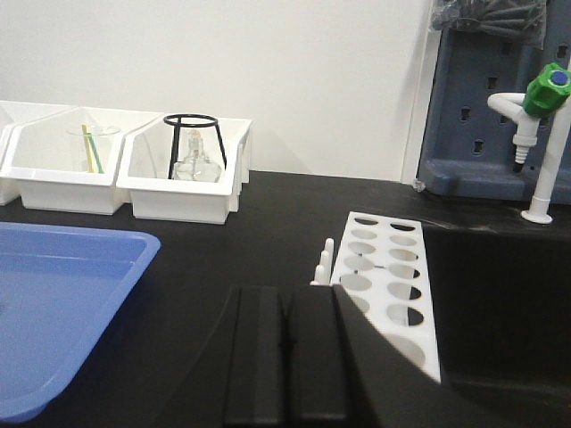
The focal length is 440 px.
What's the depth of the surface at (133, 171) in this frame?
~601 millimetres
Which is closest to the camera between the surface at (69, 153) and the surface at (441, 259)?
the surface at (441, 259)
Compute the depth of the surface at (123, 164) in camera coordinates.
~589 millimetres
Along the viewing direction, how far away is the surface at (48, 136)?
~670 millimetres
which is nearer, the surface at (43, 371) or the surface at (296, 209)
the surface at (43, 371)
